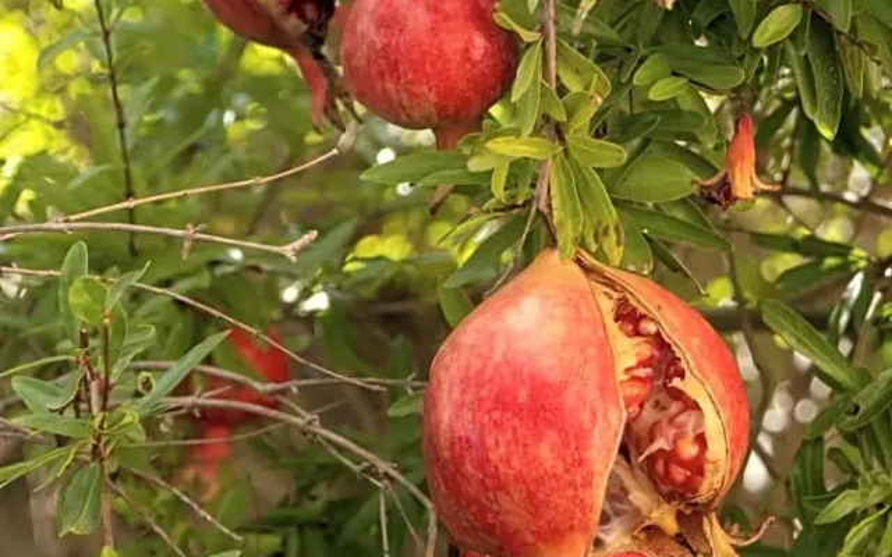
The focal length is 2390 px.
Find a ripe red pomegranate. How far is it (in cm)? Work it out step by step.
Location: (230, 418)
Opposite edges: (194, 482), (273, 330)
Size in pixels = √((273 − 194)² + (482 − 330)²) = 171 px
Real size ≈ 8.9 cm
Depth = focal length × real size ÷ size in pixels = 2390 × 8.9 ÷ 171 = 124.4 cm
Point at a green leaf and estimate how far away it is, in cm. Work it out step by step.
Location: (825, 78)
Opposite edges: (821, 21), (831, 138)
Size in pixels = √((831 − 821)² + (138 − 21)²) = 117 px
Real size ≈ 4.7 cm
Depth = focal length × real size ÷ size in pixels = 2390 × 4.7 ÷ 117 = 96.0 cm
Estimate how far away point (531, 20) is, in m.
0.872
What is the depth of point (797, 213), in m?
1.591
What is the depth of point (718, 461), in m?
0.817
